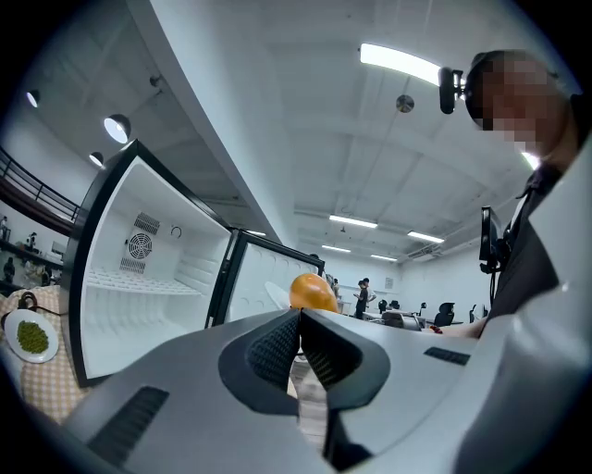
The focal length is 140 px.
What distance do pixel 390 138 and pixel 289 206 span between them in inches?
121.76

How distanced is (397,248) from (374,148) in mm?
4743

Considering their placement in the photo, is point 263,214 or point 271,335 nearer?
point 271,335

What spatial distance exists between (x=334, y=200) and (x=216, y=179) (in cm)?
328.9

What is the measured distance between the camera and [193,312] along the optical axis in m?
0.398

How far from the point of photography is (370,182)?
10.174 ft

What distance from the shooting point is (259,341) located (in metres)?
0.063

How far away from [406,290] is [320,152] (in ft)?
21.683

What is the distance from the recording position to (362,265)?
587.0 centimetres

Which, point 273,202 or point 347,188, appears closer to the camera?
point 273,202

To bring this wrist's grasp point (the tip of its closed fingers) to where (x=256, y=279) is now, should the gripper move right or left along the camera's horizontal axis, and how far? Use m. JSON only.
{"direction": "left", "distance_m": 0.165}

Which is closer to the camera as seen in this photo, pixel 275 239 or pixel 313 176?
pixel 313 176

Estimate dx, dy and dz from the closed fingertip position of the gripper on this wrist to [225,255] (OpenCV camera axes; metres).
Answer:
(-0.274, 0.011, 0.362)

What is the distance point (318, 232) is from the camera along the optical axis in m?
5.814

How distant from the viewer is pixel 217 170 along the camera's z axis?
2.815 m

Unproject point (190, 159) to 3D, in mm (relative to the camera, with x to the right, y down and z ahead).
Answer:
(-2531, -1843, 2528)

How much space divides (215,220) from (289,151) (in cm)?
315.8

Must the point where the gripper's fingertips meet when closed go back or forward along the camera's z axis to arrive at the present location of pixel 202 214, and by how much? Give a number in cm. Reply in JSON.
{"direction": "forward", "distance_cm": 23.2}

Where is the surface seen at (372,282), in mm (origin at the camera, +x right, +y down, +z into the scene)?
(3269, 1970, 5620)

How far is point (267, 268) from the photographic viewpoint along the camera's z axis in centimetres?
53.4

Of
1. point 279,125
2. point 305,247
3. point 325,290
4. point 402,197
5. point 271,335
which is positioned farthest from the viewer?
point 305,247

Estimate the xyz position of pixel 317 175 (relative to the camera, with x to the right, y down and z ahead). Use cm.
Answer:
(48.6, -158.7, 332.2)

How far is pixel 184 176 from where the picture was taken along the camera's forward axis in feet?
10.219

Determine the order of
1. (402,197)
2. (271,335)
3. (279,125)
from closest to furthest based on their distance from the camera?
(271,335) → (279,125) → (402,197)

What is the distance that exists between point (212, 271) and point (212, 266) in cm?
2.0

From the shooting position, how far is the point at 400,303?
530.5 centimetres

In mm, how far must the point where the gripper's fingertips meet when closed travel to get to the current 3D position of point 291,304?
94
